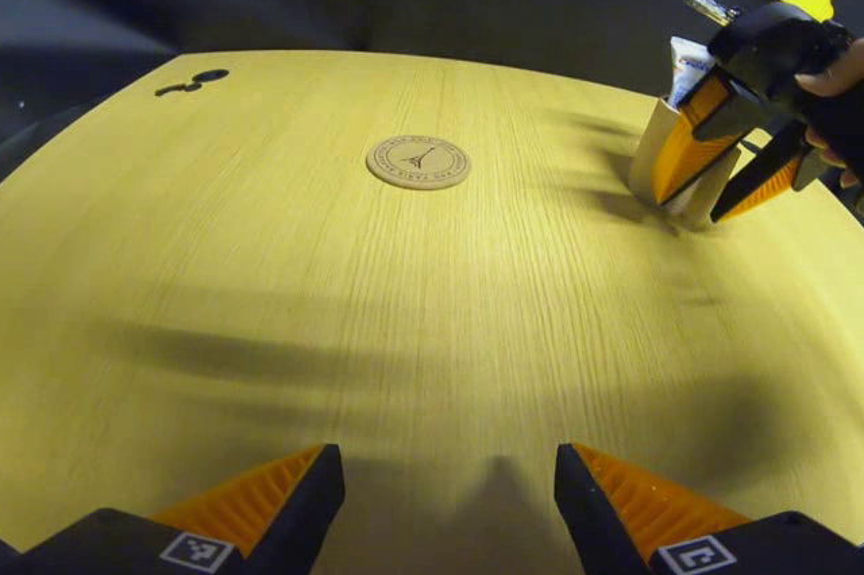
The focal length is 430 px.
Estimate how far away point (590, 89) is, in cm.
59.4
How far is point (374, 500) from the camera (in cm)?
15.9
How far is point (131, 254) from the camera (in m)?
0.239
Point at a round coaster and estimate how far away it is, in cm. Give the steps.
Position in the image: (411, 161)
Endpoints: (366, 157), (469, 167)
Size in the image = sqrt((469 - 366)^2 + (167 - 157)^2) = 103 px
Physical size ≈ 9.2 cm
Depth = focal length * physical size / size in the image = 430 * 9.2 / 103 = 38.4 cm
